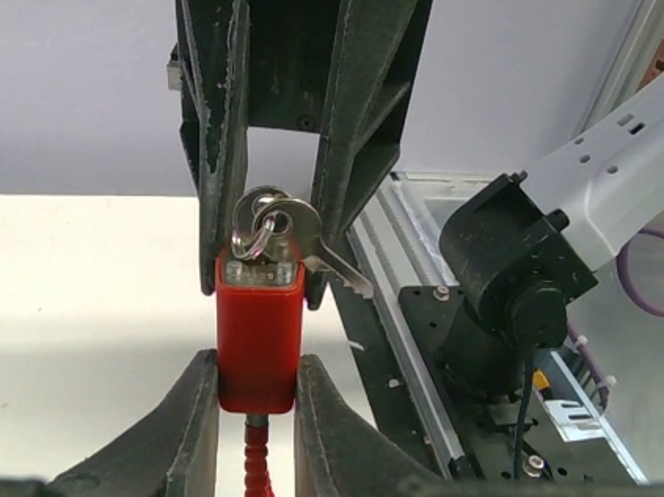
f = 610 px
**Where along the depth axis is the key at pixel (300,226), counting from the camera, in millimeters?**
about 129mm

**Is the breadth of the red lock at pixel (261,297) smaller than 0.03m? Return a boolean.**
true

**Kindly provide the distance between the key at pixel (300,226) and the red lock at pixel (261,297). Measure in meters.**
about 0.019m

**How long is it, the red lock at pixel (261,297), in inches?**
about 1.3in

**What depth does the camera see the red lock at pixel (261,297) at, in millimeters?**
about 121mm

